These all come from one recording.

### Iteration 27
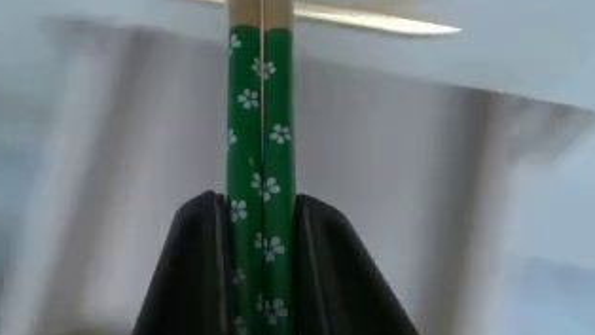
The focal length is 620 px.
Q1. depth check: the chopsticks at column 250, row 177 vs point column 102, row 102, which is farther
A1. point column 102, row 102


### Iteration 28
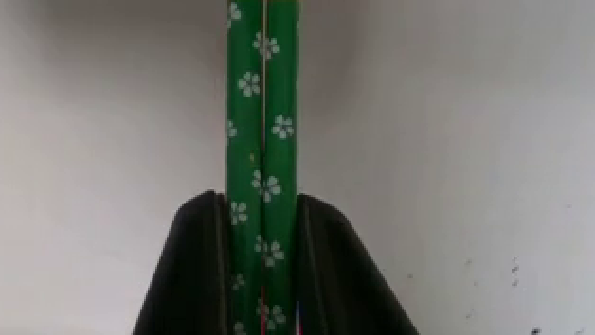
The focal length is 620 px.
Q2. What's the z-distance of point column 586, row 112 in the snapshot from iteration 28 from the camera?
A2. approx. 18.4 cm

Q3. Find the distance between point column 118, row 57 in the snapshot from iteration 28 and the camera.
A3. approx. 17.1 cm


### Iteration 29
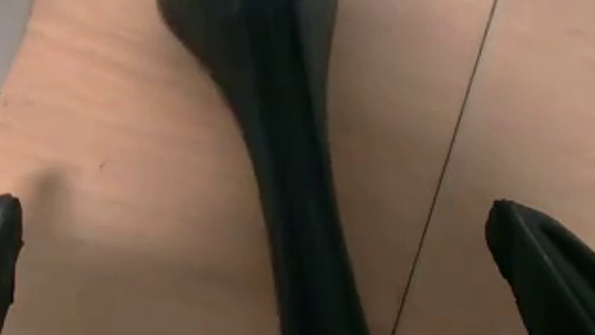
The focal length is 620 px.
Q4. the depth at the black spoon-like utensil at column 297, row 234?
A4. approx. 13.7 cm

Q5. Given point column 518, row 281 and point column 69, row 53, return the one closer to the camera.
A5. point column 518, row 281


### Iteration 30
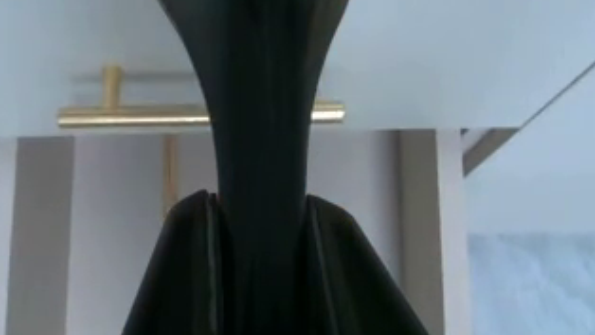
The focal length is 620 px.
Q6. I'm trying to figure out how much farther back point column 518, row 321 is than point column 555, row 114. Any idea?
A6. approx. 45.3 cm

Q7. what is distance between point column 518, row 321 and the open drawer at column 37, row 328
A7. approx. 65.8 cm

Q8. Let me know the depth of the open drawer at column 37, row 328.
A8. approx. 47.0 cm


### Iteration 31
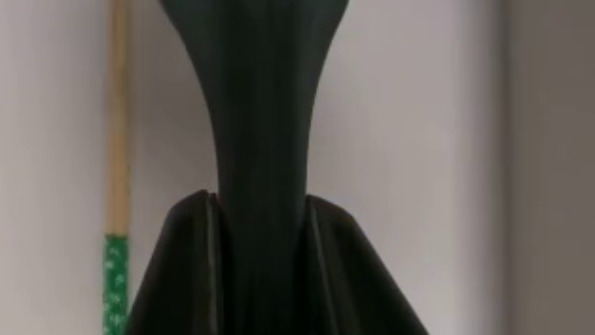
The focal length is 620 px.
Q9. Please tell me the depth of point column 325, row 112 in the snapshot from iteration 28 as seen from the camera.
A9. approx. 17.9 cm

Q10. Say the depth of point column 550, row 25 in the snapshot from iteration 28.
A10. approx. 17.7 cm

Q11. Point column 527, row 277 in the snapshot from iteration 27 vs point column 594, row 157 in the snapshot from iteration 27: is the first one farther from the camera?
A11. yes

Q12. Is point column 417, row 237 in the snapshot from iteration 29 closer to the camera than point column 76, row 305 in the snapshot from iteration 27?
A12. yes

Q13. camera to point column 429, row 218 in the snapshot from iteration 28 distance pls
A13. approx. 18.9 cm

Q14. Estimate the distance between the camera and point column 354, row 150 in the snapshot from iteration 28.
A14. approx. 18.2 cm

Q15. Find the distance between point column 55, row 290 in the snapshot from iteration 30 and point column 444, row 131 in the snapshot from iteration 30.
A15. approx. 34.5 cm

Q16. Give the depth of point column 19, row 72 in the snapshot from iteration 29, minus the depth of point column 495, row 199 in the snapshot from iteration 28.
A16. -2.6 cm

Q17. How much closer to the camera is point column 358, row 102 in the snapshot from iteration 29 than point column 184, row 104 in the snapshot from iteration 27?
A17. 45.1 cm

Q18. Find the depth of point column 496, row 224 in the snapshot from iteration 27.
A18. approx. 47.2 cm

